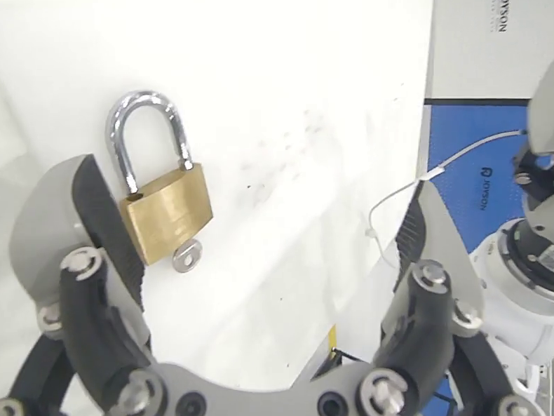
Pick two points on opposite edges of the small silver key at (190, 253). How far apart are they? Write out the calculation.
Real size ~ 2.0 cm
Edge pixels: (174, 267), (201, 245)
Size in the image = sqrt((201 - 174)**2 + (267 - 245)**2) = 35 px
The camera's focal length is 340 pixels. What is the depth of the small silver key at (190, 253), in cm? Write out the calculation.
Distance = focal length * real size / size in the image = 340 * 2.0 / 35 = 19.4 cm
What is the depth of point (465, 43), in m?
2.45
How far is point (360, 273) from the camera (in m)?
0.49
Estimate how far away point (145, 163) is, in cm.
16.3
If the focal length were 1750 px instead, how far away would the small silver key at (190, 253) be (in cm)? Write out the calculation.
Distance = focal length * real size / size in the image = 1750 * 2.0 / 35 = 100.0 cm
